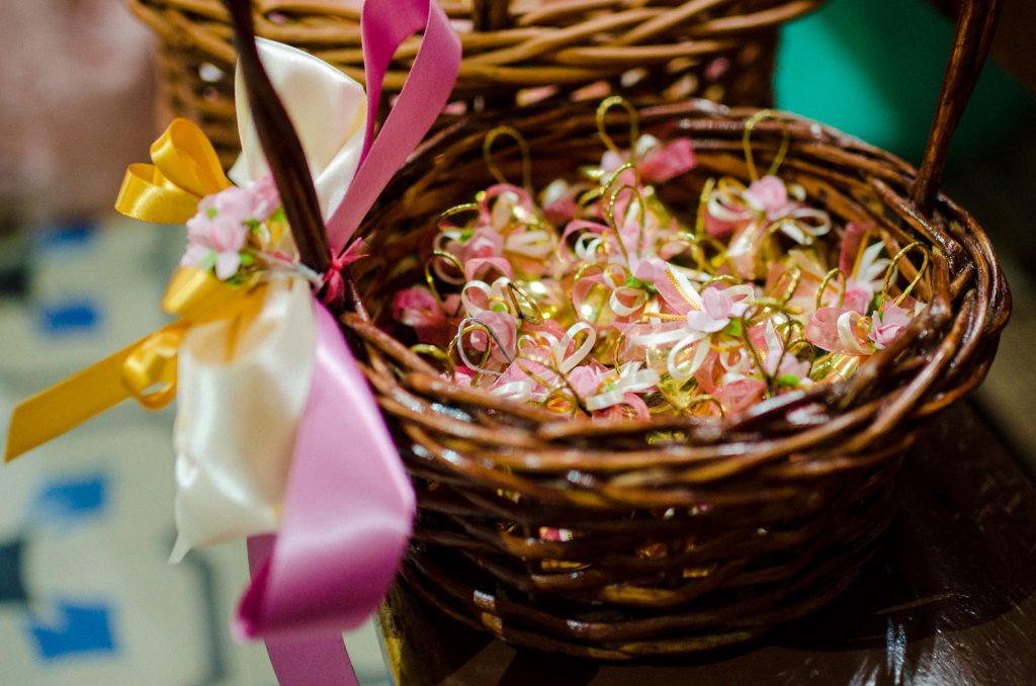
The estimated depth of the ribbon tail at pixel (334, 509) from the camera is 18.2 inches.
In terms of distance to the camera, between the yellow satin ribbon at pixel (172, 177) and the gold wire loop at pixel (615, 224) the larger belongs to the gold wire loop.
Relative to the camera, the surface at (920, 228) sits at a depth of 22.9 inches.
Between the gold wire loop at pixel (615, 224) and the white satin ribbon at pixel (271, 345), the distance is 8.2 inches.
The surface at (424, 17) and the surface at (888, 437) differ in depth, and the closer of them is the surface at (888, 437).
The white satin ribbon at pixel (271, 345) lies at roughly 19.1 inches from the camera.
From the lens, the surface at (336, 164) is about 21.6 inches away.
